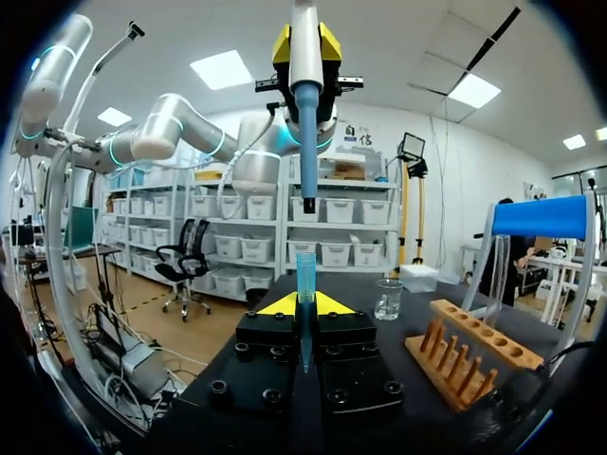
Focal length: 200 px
(1) How far away does the surface at column 226, row 97 sit from the point where this was shot?
1. 3.4 ft 2. 1.6 ft 3. 16.1 ft 4. 7.4 ft
Solution: 4
(2) does the camera sit more than 3.2 ft from the surface at column 377, row 140
1. No 2. Yes
Solution: 2
(3) From where this photo was taken, how far away is the surface at column 450, row 146?
1. 5.1 ft 2. 7.5 ft
Solution: 2
